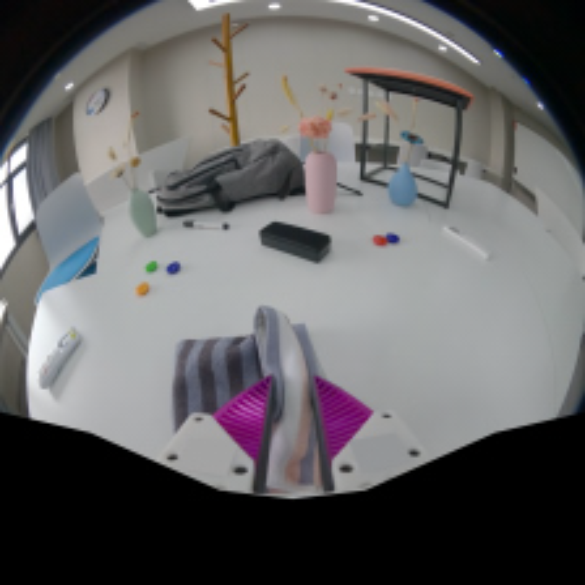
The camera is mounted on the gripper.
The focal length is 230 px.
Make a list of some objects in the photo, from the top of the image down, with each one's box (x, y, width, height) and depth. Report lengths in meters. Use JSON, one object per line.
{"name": "gray backpack", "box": [157, 138, 149, 79], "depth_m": 0.543}
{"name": "pink vase", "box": [306, 151, 31, 63], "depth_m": 0.454}
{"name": "blue vase", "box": [389, 162, 29, 44], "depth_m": 0.538}
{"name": "green vase", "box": [128, 188, 29, 50], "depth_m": 0.472}
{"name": "black case", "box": [259, 222, 73, 39], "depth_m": 0.383}
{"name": "white marker", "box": [444, 227, 47, 34], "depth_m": 0.446}
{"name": "small blue ball", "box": [167, 261, 13, 13], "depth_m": 0.392}
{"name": "small orange ball", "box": [136, 282, 13, 13], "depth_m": 0.353}

